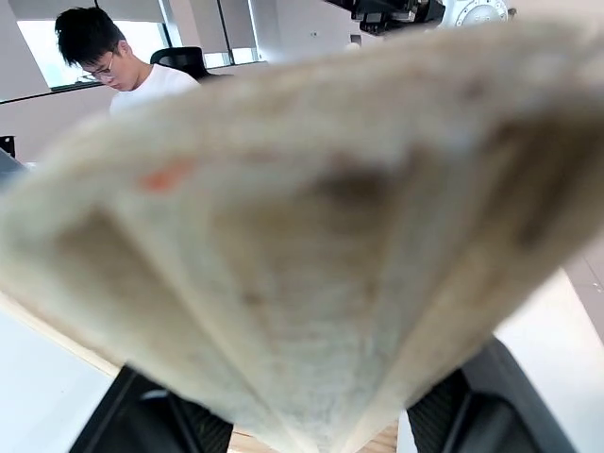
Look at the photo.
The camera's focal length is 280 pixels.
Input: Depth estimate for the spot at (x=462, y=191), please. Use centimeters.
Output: 3.7 cm, roughly.
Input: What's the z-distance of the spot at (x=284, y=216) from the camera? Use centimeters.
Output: 3.7 cm, roughly.
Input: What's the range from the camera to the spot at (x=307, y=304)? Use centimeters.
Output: I'd say 3.9 cm.
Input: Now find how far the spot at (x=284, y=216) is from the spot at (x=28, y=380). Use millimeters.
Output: 474 mm or so.
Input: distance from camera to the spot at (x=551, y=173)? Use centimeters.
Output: Roughly 3.7 cm.
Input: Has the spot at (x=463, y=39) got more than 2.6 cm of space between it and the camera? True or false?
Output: true
